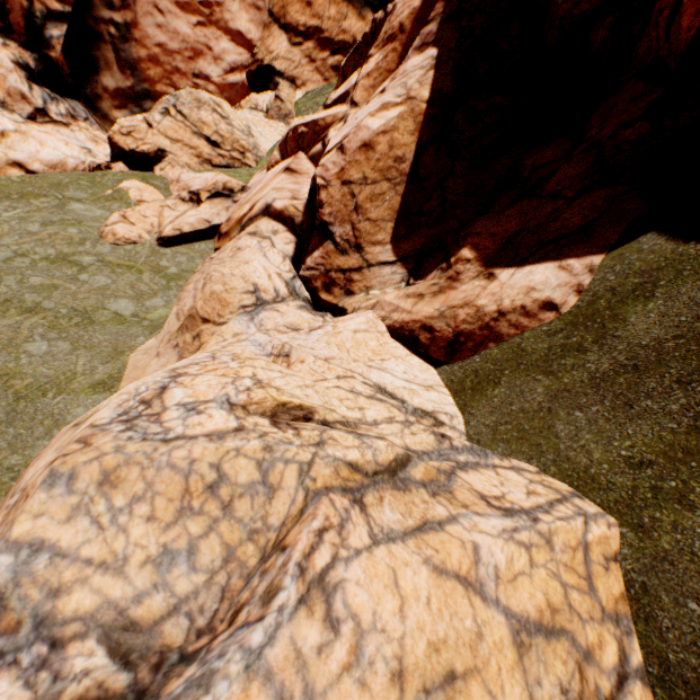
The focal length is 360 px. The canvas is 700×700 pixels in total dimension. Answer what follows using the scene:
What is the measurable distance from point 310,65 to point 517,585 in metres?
38.9

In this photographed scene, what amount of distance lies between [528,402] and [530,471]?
4.93ft

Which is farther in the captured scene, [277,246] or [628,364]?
[277,246]

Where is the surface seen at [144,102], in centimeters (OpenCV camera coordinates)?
(-1736, -2098, 3065)

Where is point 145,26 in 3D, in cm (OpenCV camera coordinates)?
(-1618, -2567, 2875)

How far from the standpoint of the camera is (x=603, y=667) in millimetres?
4532

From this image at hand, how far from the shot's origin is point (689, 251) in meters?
6.69

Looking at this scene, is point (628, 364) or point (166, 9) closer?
point (628, 364)

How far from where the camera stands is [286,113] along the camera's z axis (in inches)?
1145

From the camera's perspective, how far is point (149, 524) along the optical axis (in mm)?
4133

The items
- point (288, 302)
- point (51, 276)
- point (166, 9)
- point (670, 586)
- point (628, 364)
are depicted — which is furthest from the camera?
point (166, 9)

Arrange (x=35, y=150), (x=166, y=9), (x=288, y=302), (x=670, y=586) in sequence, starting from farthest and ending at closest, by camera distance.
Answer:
(x=166, y=9) → (x=35, y=150) → (x=288, y=302) → (x=670, y=586)

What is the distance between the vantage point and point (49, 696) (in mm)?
3219

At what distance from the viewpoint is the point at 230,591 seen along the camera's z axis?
160 inches

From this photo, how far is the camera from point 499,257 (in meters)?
9.47

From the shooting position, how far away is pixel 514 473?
6.47m

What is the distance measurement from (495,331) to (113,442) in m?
8.00

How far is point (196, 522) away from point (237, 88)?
130 feet

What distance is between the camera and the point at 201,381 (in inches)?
244

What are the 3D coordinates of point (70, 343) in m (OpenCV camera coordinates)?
(-10.15, -0.24, 13.15)

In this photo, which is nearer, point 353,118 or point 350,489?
point 350,489

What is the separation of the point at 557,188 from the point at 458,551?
906 centimetres

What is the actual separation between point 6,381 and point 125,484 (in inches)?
457
